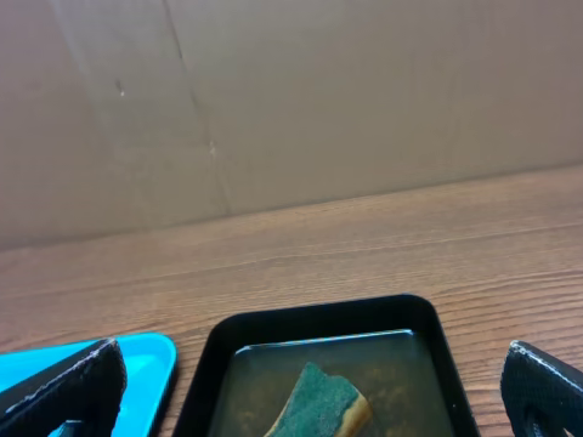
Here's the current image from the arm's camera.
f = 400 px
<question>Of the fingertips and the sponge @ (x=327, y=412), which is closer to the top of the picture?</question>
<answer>the fingertips</answer>
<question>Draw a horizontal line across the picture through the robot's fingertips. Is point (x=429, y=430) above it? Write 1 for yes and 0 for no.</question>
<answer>0</answer>
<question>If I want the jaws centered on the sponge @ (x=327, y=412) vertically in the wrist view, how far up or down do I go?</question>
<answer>15.7 centimeters down</answer>
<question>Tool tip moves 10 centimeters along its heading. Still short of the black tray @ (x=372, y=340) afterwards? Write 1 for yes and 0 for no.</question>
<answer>1</answer>
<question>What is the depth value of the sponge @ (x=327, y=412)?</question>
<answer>26.3 centimeters</answer>
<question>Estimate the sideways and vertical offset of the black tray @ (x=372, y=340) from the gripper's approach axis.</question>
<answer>5.2 centimeters right, 17.0 centimeters down</answer>
